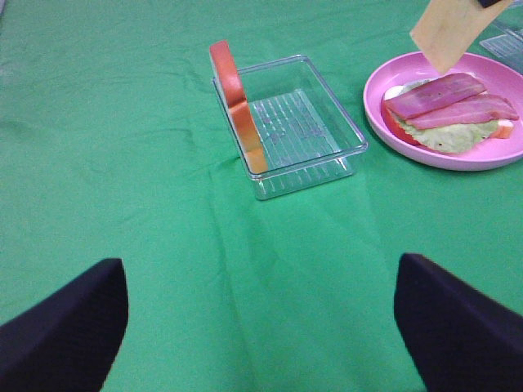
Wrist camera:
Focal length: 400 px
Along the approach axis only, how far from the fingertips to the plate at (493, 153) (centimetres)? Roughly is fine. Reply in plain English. The approach-axis offset between the TCP and the plate at (493, 153) is 34 centimetres.
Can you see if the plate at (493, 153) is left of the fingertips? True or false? False.
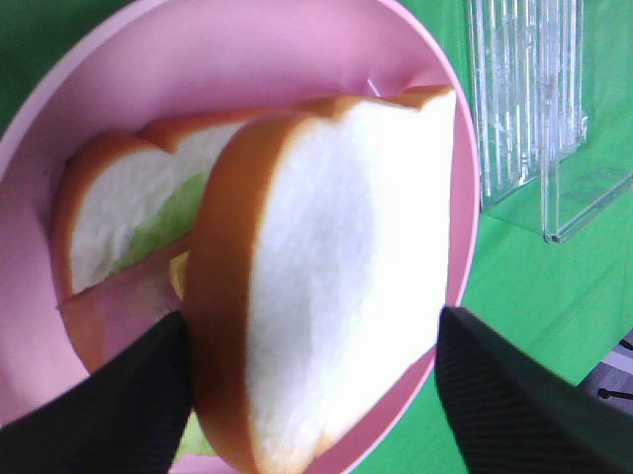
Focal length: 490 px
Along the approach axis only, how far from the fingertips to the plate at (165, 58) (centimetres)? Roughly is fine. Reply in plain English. The approach-axis offset between the TCP and the plate at (165, 58) is 6 centimetres.
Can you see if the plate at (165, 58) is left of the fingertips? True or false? True.
